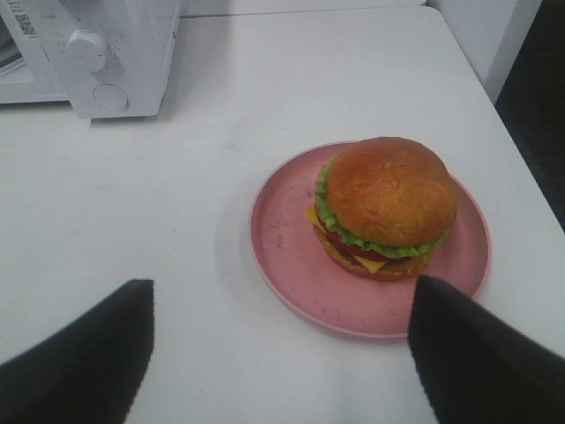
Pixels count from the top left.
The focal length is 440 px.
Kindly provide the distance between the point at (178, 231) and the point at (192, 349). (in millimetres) Around 118 mm.
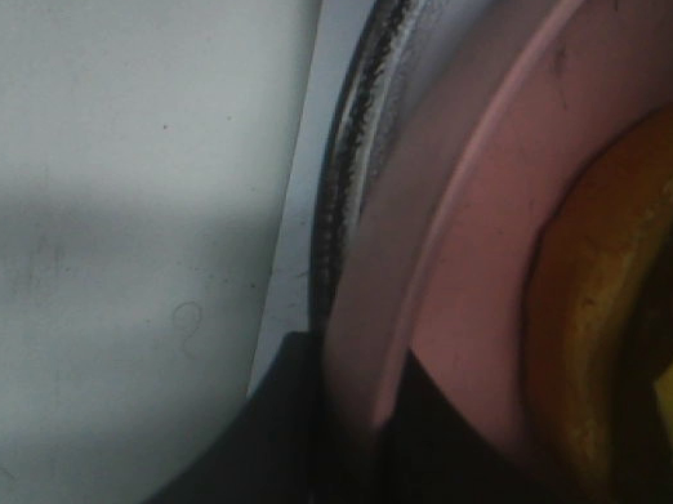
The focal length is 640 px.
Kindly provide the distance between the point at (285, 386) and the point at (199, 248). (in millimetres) Around 92 mm.
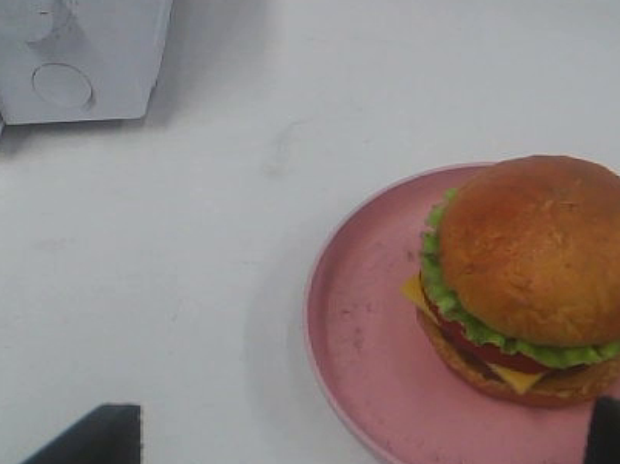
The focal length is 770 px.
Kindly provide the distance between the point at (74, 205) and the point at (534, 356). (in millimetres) Around 306 mm.
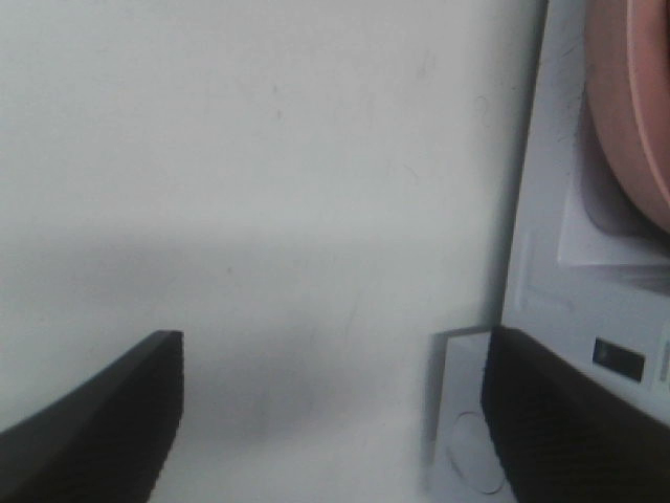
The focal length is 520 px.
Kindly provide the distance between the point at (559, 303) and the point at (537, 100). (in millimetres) Around 94 mm.
